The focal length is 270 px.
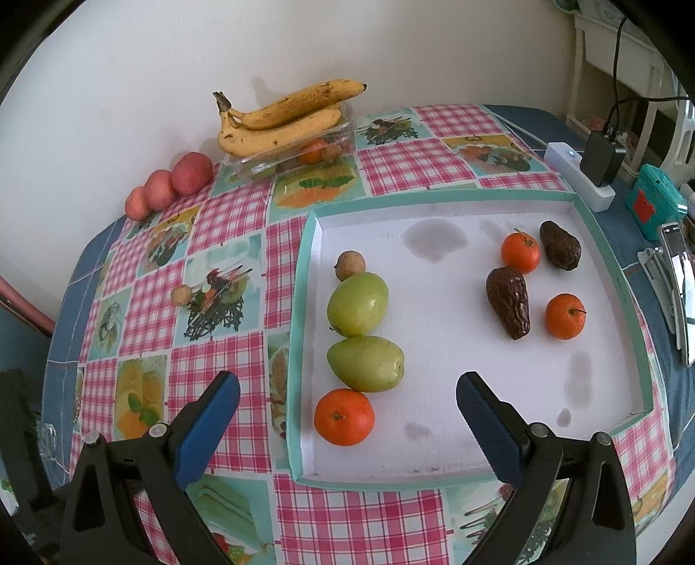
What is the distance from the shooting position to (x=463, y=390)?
0.317 feet

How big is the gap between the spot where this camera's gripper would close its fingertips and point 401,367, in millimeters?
50

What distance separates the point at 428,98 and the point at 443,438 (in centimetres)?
52.0

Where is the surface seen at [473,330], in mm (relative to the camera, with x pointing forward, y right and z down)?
(190, 99, 25)

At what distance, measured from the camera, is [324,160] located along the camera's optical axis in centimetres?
33.4

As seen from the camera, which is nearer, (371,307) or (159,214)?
(371,307)

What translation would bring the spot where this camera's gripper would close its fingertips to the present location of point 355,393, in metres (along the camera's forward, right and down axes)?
(0.035, 0.004, 0.024)

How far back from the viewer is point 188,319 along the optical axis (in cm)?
26.5

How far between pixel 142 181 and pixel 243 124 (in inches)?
13.64

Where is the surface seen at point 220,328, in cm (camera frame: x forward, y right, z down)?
(24.7, -12.7, 3.0)

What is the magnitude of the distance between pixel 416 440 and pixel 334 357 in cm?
8.4

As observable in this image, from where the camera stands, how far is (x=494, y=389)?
16.7 centimetres

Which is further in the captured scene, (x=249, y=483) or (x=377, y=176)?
(x=377, y=176)

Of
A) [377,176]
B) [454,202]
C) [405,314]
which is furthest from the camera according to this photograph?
[377,176]

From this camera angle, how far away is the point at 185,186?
37.4cm

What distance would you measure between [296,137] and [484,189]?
0.760ft

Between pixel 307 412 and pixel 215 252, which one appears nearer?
pixel 307 412

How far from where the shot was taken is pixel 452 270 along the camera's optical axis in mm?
218

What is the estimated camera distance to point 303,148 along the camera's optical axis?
0.292 metres

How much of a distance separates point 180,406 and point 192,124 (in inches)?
19.10

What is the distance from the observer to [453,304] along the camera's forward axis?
0.669ft

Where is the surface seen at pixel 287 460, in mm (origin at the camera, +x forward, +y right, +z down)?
(177, -46, 126)

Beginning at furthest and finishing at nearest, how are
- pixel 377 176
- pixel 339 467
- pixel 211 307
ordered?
pixel 377 176 → pixel 211 307 → pixel 339 467

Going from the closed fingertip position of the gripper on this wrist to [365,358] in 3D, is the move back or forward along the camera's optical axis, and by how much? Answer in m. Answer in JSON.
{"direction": "forward", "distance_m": 0.036}

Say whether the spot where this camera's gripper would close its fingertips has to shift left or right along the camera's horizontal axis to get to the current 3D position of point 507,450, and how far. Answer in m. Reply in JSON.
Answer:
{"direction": "right", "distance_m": 0.048}

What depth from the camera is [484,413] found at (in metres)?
0.078

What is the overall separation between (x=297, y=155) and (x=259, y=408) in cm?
29.2
